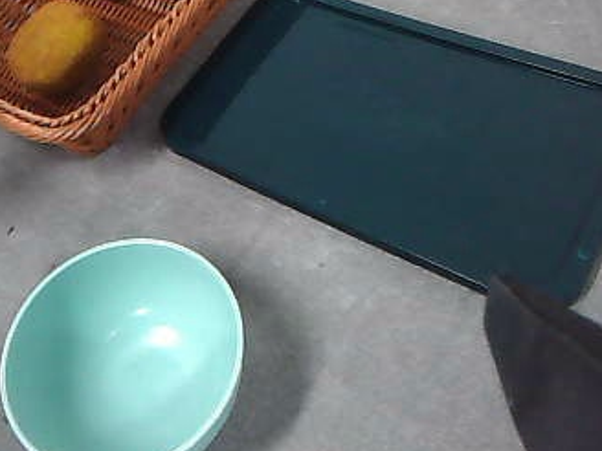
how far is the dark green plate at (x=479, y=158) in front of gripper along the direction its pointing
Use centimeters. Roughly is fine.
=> 33cm
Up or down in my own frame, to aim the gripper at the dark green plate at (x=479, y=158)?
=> down
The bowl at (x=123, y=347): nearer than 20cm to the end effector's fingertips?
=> no
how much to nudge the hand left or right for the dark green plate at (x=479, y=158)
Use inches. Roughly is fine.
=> 7in to the right
